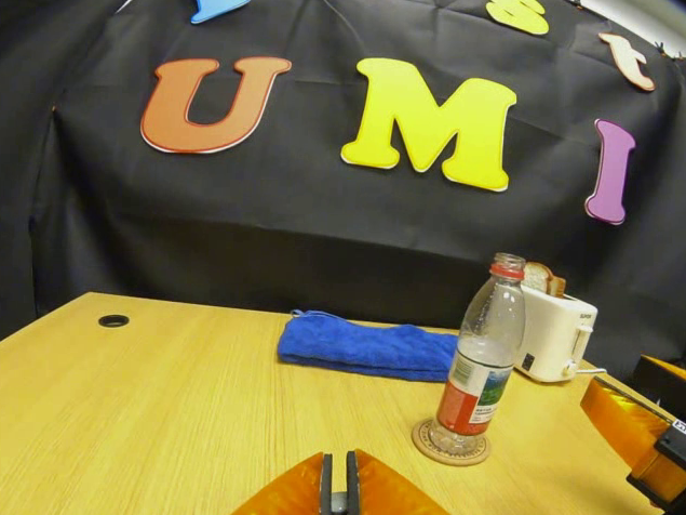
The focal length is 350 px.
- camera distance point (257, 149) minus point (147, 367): 0.254 m
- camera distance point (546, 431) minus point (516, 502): 0.126 m
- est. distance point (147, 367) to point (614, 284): 0.938 m
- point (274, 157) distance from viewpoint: 0.627 m
